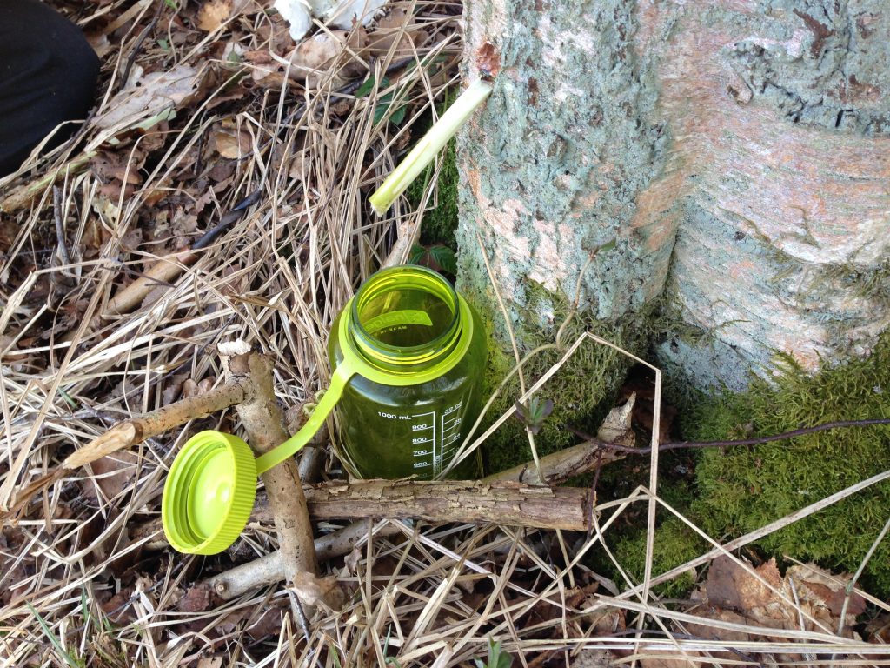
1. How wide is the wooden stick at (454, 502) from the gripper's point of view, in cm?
About 2.4 cm
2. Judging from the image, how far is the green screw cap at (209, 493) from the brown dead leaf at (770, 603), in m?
About 0.322 m
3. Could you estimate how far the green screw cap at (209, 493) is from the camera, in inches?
About 21.0 in
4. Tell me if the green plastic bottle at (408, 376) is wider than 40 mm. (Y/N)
Y
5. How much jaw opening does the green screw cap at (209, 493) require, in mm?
About 68 mm
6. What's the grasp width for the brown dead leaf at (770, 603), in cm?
About 5.7 cm
